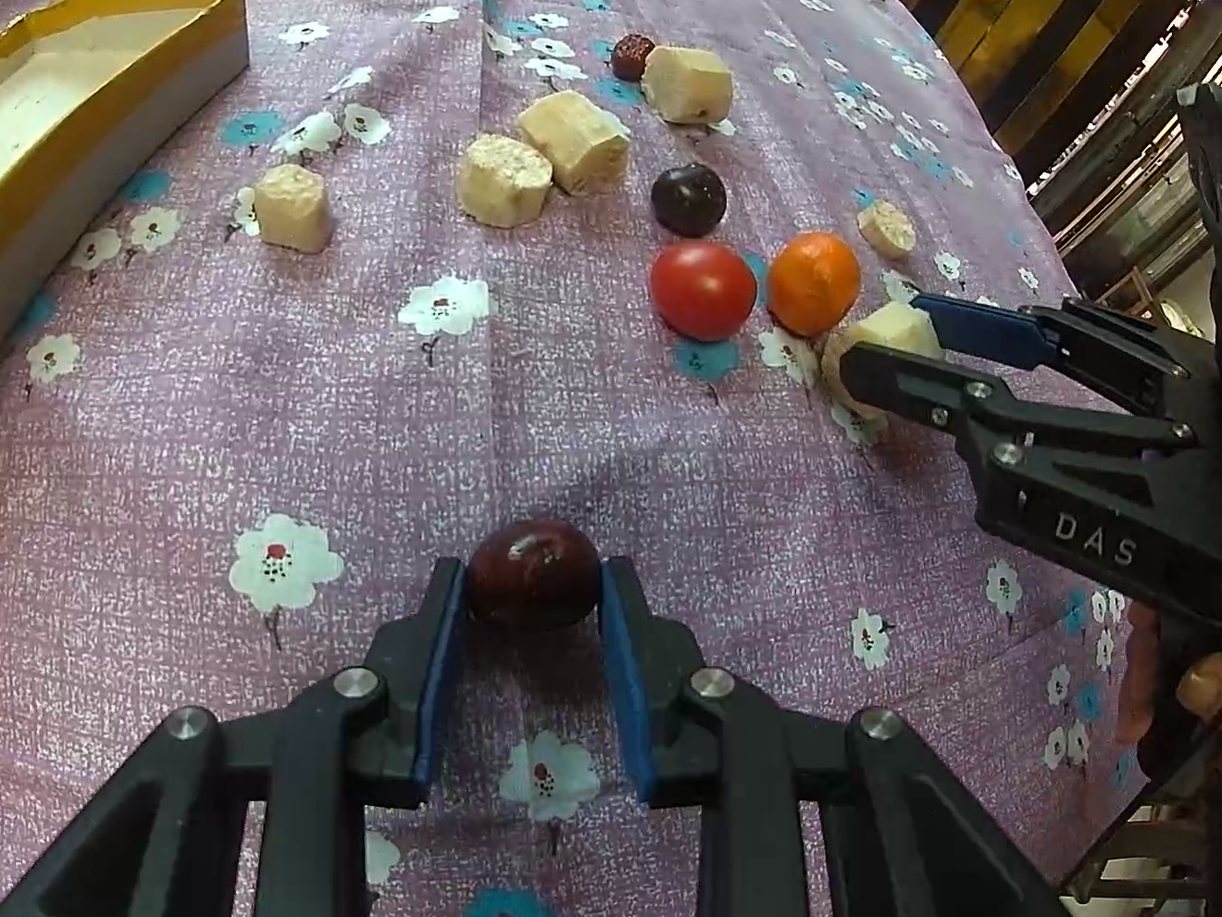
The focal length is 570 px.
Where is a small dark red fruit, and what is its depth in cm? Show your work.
Pixel: (536, 573)
Edge pixels: (466, 575), (600, 575)
Size in the image = 600 - 466 = 134 px
True size ~ 2.8 cm
Depth = focal length * true size / size in the image = 570 * 2.8 / 134 = 11.9 cm
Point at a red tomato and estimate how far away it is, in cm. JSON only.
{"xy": [701, 284], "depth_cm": 15.5}
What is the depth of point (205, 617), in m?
0.111
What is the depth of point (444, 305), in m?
0.157
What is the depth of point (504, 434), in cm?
14.5
